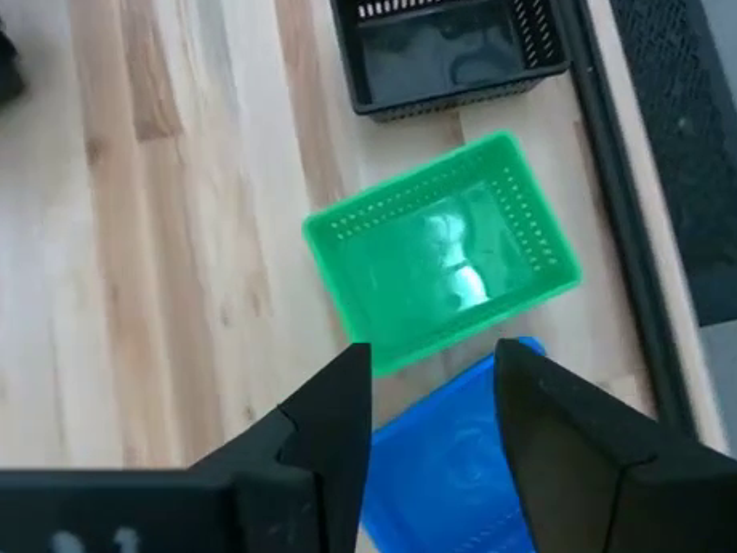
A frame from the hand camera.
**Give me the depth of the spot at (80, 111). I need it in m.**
0.44 m

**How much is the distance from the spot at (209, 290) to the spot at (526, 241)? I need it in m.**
0.25 m

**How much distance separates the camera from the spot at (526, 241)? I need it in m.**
0.38 m

